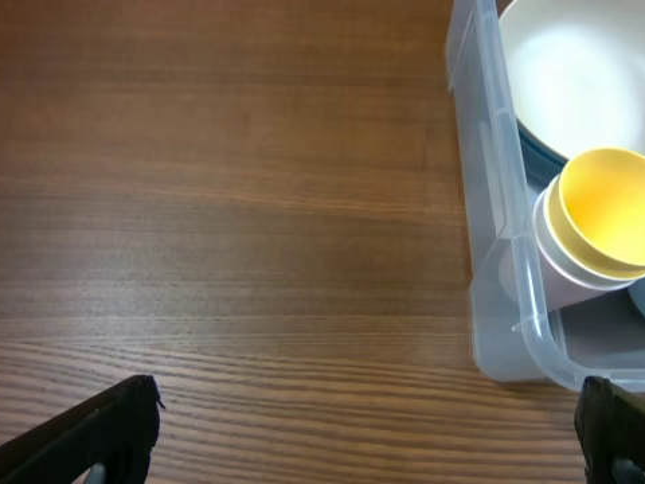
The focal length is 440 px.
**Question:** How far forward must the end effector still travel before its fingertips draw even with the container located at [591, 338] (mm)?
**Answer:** Close to 202 mm.

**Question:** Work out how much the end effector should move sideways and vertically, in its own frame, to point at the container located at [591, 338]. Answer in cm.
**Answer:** The gripper should go 17.3 cm right and 14.3 cm down.

